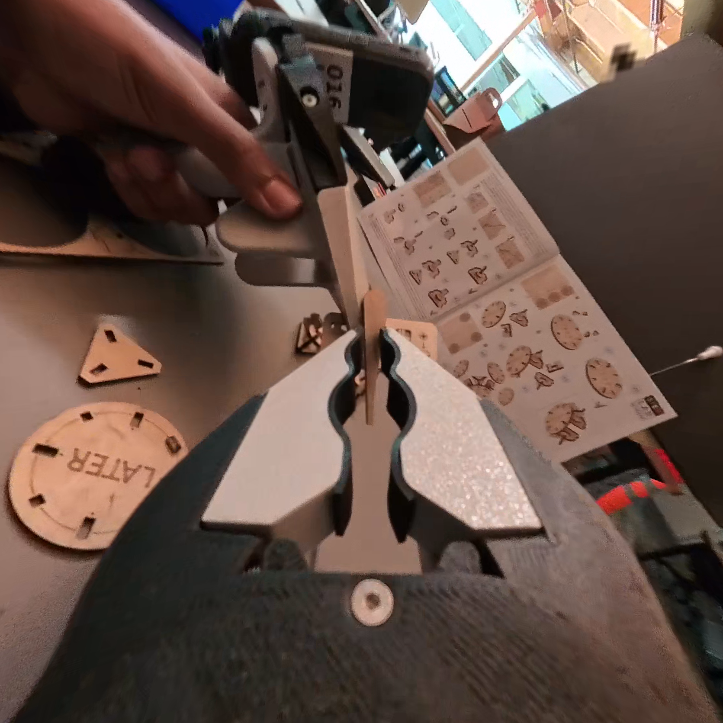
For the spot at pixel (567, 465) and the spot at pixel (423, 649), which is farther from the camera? the spot at pixel (567, 465)
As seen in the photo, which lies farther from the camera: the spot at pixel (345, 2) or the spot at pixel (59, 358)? the spot at pixel (345, 2)
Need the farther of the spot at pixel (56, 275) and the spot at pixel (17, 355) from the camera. the spot at pixel (56, 275)
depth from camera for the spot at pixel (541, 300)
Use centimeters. approximately 34.1 centimeters
